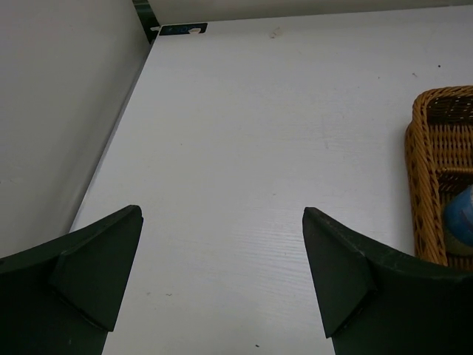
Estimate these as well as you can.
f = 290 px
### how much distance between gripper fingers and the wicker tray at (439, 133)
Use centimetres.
39.9 cm.

